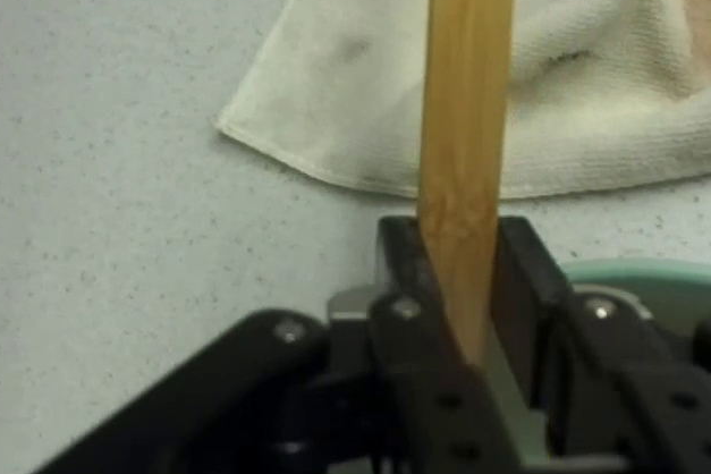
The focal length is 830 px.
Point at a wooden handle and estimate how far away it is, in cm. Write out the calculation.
Position in the image: (467, 242)
Edges: (428, 55), (508, 60)
Size in the image = √((508 - 428)² + (60 - 55)²) = 80 px
Actual size ≈ 1.5 cm
Depth = focal length × actual size / size in the image = 830 × 1.5 / 80 = 15.6 cm
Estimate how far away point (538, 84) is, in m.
0.283
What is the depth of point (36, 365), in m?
0.352
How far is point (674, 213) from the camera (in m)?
0.266
